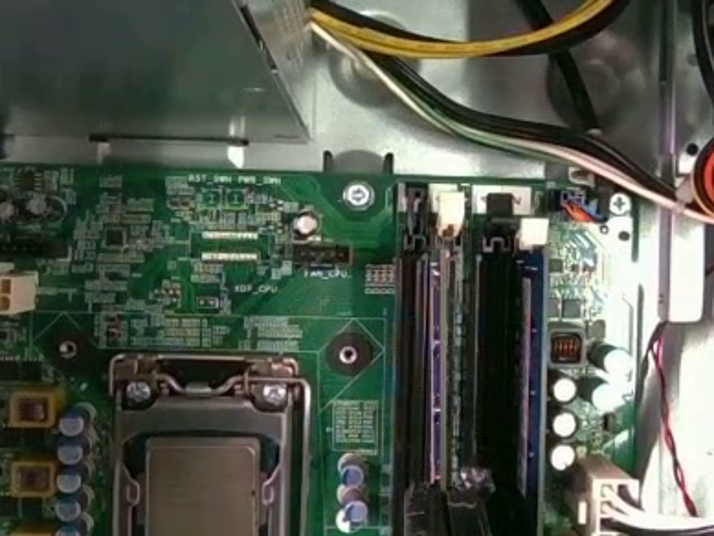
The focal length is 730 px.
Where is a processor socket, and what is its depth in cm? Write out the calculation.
Position in the image: (204, 487)
Endpoints: (142, 498), (259, 500)
Span in pixels = √((259 − 142)² + (500 − 498)²) = 117 px
True span ≈ 3.1 cm
Distance = focal length × true span / span in pixels = 730 × 3.1 / 117 = 19.3 cm
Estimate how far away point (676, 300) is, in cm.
21.0
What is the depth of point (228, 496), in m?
0.191
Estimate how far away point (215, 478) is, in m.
0.191
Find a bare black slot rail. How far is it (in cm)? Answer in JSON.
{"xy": [505, 329], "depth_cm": 18.8}
